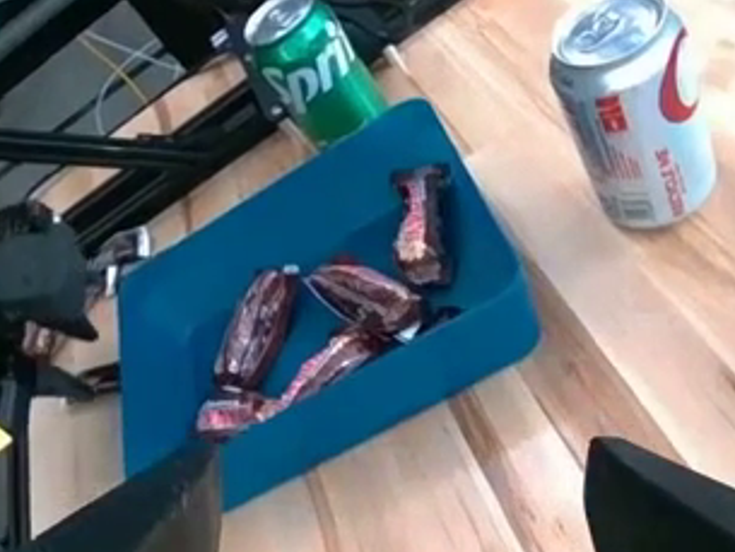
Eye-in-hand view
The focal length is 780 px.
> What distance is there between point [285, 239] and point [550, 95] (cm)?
~21.2 centimetres
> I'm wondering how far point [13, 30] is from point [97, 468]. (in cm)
~71.9 centimetres
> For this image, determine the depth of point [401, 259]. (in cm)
~50.5 centimetres
